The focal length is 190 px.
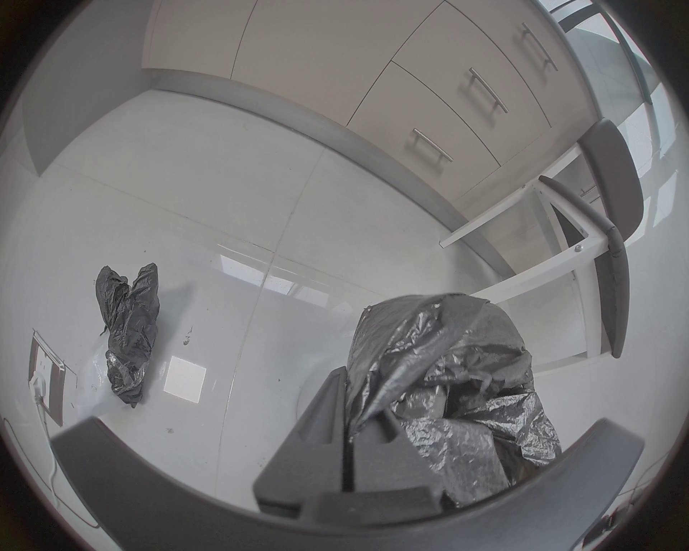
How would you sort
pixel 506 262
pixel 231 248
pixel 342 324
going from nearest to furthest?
pixel 231 248 → pixel 342 324 → pixel 506 262

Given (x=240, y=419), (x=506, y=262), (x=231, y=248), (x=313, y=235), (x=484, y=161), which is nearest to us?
(x=240, y=419)

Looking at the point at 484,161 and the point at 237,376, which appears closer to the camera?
the point at 237,376

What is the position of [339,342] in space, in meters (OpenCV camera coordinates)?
(-0.007, 0.118, 0.320)

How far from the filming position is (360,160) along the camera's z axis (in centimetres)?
58.1

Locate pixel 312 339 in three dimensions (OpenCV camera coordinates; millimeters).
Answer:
(-52, 106, 298)

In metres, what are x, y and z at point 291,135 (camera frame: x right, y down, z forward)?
(-0.165, -0.445, 0.490)

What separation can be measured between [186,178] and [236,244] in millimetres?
198

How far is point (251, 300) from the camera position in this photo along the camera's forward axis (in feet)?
0.897

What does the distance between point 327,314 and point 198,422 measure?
0.266 meters

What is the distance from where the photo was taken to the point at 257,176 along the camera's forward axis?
1.210 ft

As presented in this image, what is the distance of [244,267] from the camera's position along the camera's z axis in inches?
11.30

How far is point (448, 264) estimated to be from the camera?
24.94 inches

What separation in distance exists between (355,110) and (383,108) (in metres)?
0.076

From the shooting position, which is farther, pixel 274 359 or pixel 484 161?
pixel 484 161

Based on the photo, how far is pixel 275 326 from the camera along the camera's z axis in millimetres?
277

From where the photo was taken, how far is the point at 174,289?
0.712 ft

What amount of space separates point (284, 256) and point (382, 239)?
0.892 ft

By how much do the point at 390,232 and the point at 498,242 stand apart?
23.76 inches

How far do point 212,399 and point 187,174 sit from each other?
1.364 ft

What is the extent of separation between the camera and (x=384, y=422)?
0.054 metres

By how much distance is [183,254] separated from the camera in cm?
24.0

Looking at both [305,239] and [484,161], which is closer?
[305,239]
